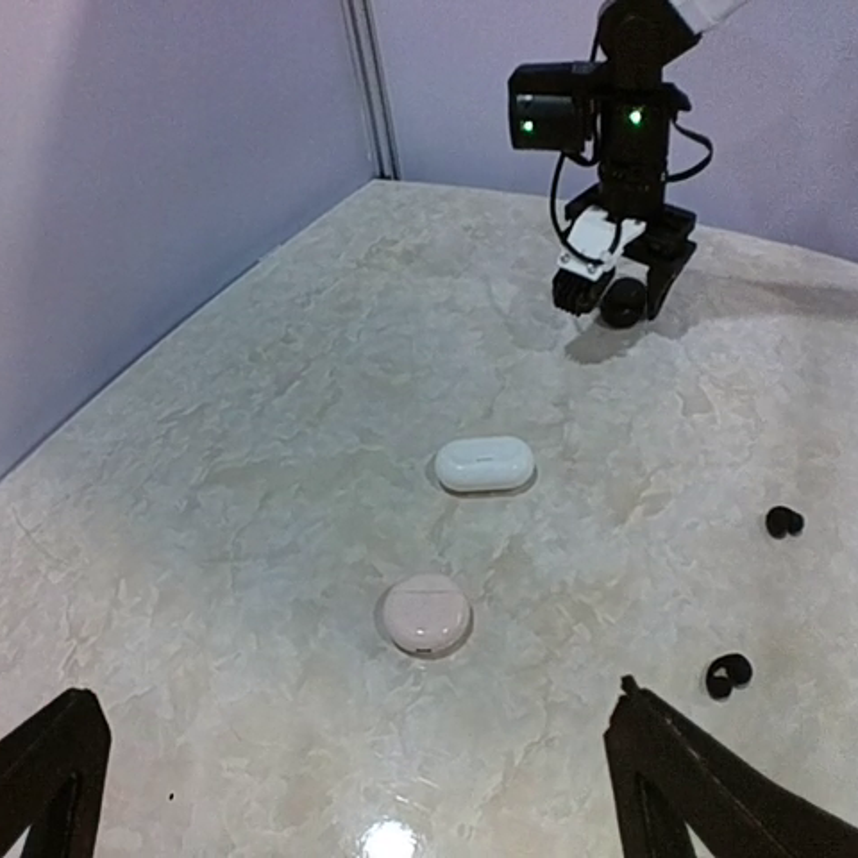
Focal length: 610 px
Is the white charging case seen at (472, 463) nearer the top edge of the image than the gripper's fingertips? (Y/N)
Y
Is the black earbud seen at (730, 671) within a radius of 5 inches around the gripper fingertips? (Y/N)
N
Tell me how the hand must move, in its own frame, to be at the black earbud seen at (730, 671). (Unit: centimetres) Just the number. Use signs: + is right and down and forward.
[20.4, 15.0, 12.6]
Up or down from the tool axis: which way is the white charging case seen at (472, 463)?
down
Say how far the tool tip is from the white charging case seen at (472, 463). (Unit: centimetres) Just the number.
32.3
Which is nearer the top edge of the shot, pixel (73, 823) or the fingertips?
the fingertips
